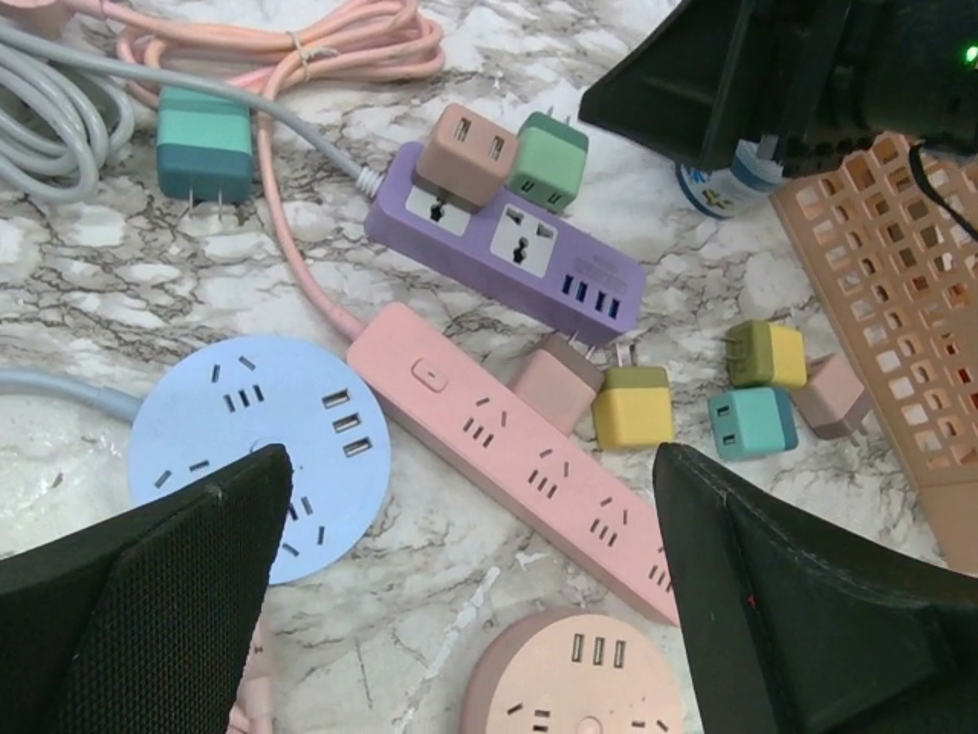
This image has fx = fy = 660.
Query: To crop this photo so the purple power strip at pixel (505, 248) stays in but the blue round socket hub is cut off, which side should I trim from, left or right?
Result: left
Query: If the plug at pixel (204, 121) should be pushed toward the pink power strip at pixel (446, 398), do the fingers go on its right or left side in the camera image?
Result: left
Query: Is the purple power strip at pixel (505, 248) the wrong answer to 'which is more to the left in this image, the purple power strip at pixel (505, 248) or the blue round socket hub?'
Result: yes
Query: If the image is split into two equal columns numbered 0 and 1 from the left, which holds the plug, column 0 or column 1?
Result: column 0
